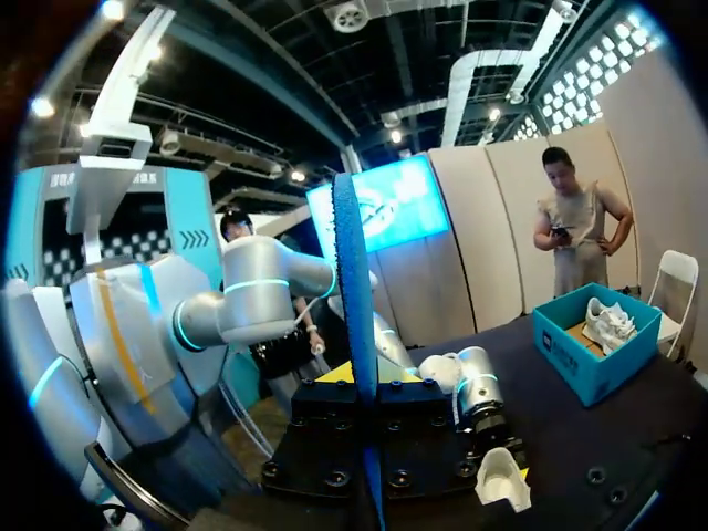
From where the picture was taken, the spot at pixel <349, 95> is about 3.39 m away.
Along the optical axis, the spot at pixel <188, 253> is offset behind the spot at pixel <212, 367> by 1.41 m.
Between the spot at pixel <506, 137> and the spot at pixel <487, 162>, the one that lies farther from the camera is the spot at pixel <506, 137>.
